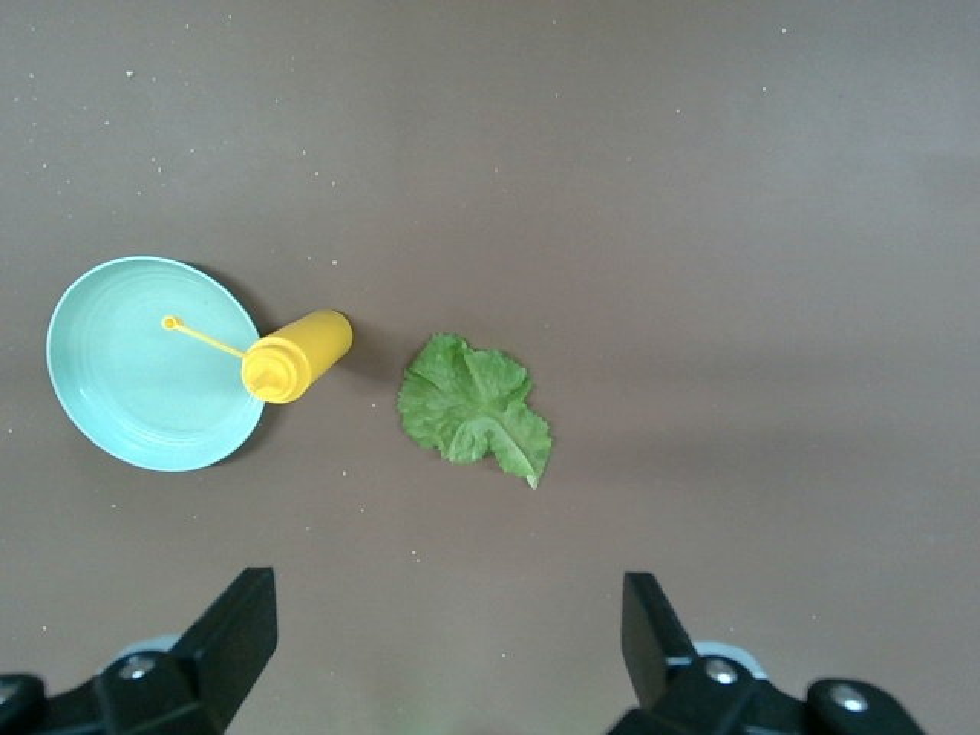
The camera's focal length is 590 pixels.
**Question:** Tell me: right or left, which direction moves the gripper toward the yellow squeeze bottle?
**Answer:** Left

**Question:** What horizontal direction, left or right, takes the yellow squeeze bottle to the lettuce leaf in this picture?
**Answer:** Right

**Question:** Would advancing the gripper 300 millimeters along its pointing direction carry the fingertips beyond the point level with the yellow squeeze bottle? Answer yes or no.
**Answer:** Yes

